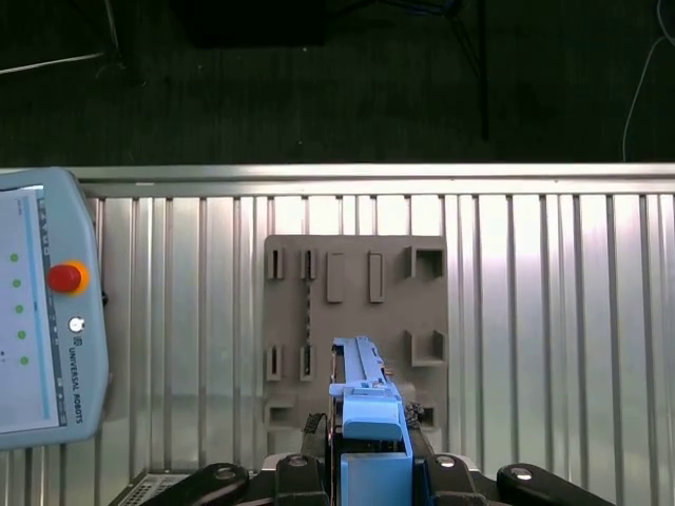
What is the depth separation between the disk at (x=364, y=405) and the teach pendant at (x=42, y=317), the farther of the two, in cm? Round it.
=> 31 cm.
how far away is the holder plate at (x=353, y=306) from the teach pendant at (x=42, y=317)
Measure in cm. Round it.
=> 34 cm.
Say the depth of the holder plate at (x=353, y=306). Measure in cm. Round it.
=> 47 cm.
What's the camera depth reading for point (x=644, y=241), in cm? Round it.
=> 48 cm.
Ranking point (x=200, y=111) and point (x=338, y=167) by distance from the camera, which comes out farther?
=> Point (x=200, y=111).
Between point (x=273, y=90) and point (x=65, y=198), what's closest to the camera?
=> Point (x=65, y=198).
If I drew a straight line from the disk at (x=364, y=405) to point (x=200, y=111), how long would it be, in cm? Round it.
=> 137 cm.
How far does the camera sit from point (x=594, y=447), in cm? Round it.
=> 47 cm.
